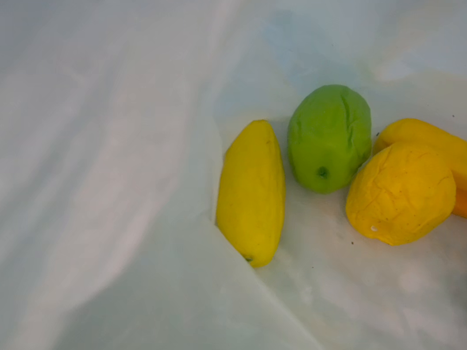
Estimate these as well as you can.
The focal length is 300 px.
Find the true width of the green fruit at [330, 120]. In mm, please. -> Around 64 mm.
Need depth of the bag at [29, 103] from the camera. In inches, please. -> Around 12.8 in.
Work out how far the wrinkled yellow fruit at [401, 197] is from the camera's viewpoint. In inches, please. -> Around 8.0 in.
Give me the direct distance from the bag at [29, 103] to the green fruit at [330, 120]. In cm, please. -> Around 32.3 cm.
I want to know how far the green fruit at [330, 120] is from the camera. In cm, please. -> Around 23.0 cm.
